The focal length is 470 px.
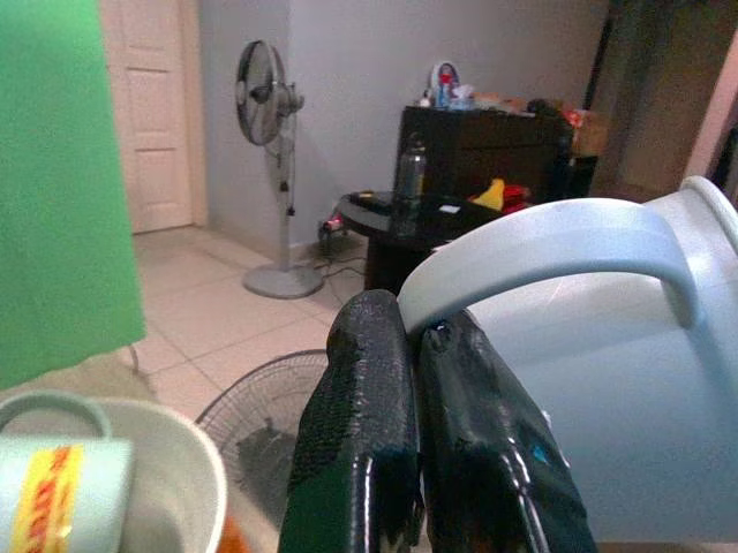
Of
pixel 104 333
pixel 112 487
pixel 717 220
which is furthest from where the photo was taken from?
pixel 104 333

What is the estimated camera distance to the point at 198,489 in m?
0.250

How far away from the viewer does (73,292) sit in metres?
0.393

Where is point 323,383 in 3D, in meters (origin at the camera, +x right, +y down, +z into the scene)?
(-0.007, 0.015, 0.068)

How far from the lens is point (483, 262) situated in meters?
0.074

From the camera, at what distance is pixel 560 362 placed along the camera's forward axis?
0.106 meters

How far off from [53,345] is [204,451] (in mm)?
229

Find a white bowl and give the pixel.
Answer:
(173, 484)

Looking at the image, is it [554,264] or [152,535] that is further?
[152,535]

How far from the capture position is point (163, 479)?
10.68 inches

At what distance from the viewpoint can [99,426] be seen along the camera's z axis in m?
0.260

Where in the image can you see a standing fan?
(268,127)

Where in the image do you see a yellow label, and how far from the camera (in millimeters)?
(46, 490), 197 millimeters

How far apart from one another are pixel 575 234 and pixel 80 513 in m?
0.225

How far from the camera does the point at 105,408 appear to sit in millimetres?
274

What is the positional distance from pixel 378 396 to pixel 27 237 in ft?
1.305

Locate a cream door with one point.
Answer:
(151, 105)

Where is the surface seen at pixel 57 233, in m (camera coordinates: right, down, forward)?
(-0.249, -0.034, 0.370)

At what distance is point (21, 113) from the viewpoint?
33.0 centimetres

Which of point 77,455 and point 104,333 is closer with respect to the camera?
point 77,455

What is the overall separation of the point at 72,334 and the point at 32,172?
14.0cm
